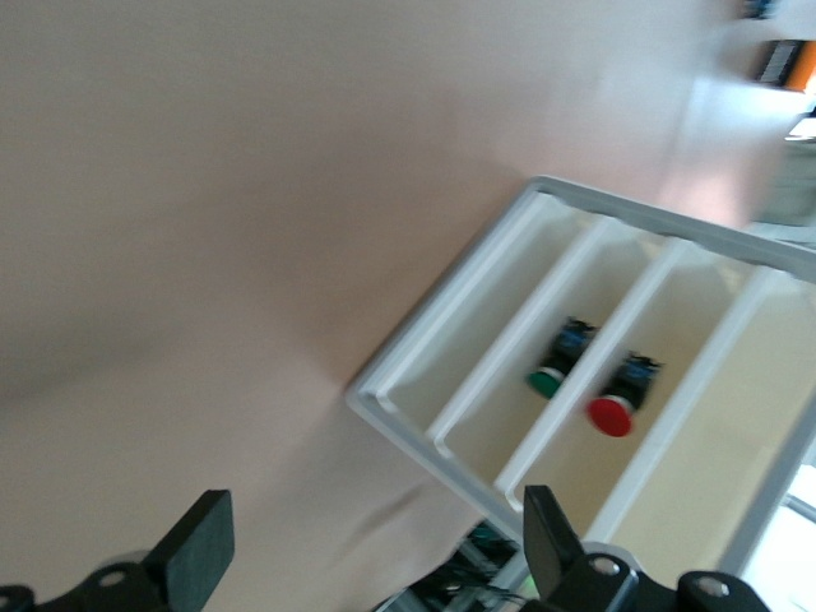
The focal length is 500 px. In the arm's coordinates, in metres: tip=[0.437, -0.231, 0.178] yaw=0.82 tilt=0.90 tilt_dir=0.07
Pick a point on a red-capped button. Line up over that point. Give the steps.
Red-capped button: at (619, 399)
Spot straight below the gripper: (166, 283)
Error right in the picture ≈ 0.256 m
Error up in the picture ≈ -0.157 m
Picture right, in the arm's axes = (cos(yaw), sin(yaw)) = (cos(0.82), sin(0.82)) = (0.682, 0.731)
Picture up, in the arm's axes = (-sin(yaw), cos(yaw)) = (-0.731, 0.682)
Move = error right × picture right + error up × picture up = 0.256 × (0.682, 0.731) + (-0.157) × (-0.731, 0.682) = (0.289, 0.080) m
New position = tip + move = (0.437, -0.231) + (0.289, 0.080) = (0.726, -0.151) m
Length of the move = √(0.289² + 0.080²) = 0.300 m
Lined up before the move (within 0.02 m)? 0.300 ≥ 0.02, so no
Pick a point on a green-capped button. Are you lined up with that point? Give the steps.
Green-capped button: at (555, 365)
Spot straight below the gripper: (166, 283)
Error right in the picture ≈ 0.261 m
Error up in the picture ≈ -0.164 m
Picture right, in the arm's axes = (cos(yaw), sin(yaw)) = (cos(0.82), sin(0.82)) = (0.682, 0.731)
Picture up, in the arm's axes = (-sin(yaw), cos(yaw)) = (-0.731, 0.682)
Move = error right × picture right + error up × picture up = 0.261 × (0.682, 0.731) + (-0.164) × (-0.731, 0.682) = (0.298, 0.079) m
New position = tip + move = (0.437, -0.231) + (0.298, 0.079) = (0.735, -0.152) m
Length of the move = √(0.298² + 0.079²) = 0.308 m
Lined up (within 0.02 m)? 0.308 ≥ 0.02, so no
